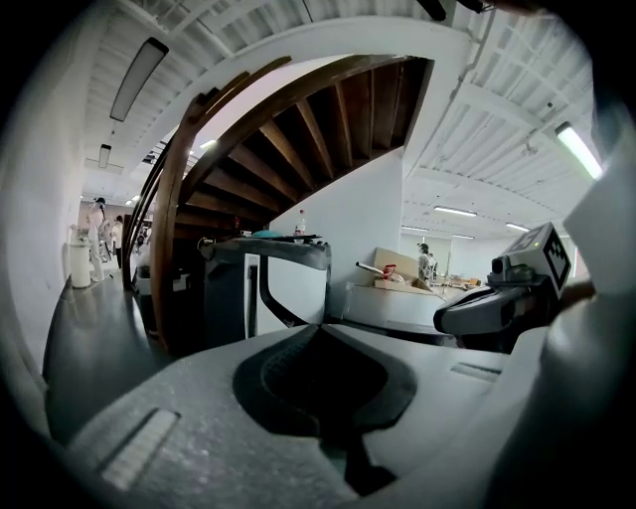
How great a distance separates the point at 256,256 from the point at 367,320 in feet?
1.726

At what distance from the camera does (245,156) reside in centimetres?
98.5

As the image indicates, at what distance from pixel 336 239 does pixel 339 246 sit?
0.101m

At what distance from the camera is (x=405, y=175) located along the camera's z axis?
7.245 ft

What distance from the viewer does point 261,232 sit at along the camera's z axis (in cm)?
92.1

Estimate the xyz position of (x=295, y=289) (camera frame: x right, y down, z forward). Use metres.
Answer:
(-0.102, 0.175, 0.667)

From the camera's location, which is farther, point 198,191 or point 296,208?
point 296,208

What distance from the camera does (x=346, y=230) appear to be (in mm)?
1937

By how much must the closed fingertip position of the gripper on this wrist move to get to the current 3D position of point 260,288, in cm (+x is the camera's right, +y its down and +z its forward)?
(-27.0, 11.8, 54.3)

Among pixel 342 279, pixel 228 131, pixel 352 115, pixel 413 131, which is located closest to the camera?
pixel 228 131

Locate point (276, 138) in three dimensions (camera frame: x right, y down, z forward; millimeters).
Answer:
(-309, -850, 951)

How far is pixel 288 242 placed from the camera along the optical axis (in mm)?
799

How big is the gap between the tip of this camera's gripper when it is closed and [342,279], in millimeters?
1933

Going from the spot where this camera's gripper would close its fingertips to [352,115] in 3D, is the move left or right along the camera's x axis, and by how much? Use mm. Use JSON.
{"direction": "right", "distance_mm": 300}

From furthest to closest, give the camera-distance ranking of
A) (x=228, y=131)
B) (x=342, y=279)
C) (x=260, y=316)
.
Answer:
(x=342, y=279), (x=228, y=131), (x=260, y=316)

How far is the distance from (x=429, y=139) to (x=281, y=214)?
211.1 centimetres

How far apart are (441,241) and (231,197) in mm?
7047

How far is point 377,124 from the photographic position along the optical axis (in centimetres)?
126.2

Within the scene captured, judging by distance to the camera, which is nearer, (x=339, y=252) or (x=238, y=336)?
(x=238, y=336)

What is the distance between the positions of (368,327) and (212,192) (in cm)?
160.0

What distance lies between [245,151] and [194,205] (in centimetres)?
64.6

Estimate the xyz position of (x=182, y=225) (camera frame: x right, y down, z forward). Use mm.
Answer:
(-1393, -272, 1220)

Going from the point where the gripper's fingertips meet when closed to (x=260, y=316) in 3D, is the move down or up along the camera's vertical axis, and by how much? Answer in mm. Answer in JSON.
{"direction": "down", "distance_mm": 255}

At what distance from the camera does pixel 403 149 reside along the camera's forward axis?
1.607 meters

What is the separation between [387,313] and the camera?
539 millimetres

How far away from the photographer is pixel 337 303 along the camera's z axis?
200.8 centimetres
